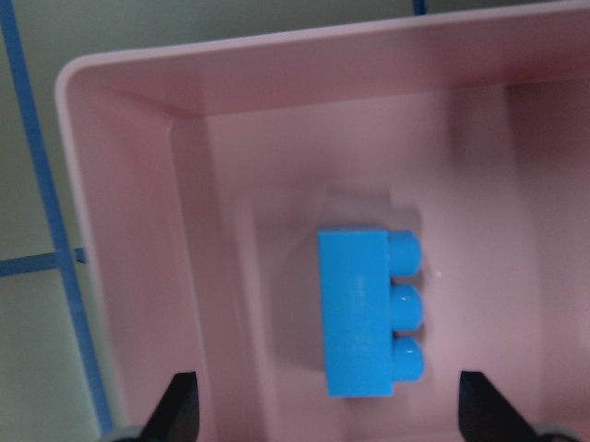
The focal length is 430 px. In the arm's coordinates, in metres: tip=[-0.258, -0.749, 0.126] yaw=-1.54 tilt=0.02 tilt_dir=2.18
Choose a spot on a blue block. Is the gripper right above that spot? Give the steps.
Blue block: at (365, 308)
Spot straight below the gripper: (321, 301)
Error right in the picture ≈ 0.026 m
Error up in the picture ≈ -0.005 m
Picture right, in the arm's axes = (cos(yaw), sin(yaw)) = (cos(-1.54), sin(-1.54)) = (0.031, -1.000)
Picture up, in the arm's axes = (-sin(yaw), cos(yaw)) = (1.000, 0.031)
Move = error right * picture right + error up * picture up = 0.026 * (0.031, -1.000) + (-0.005) * (1.000, 0.031) = (-0.004, -0.026) m
Target = tip + move = (-0.258, -0.749) + (-0.004, -0.026) = (-0.262, -0.775) m
Distance to move = sqrt((-0.004)^2 + (-0.026)^2) = 0.026 m
Lined up (within 0.02 m)? 0.026 >= 0.02, so no
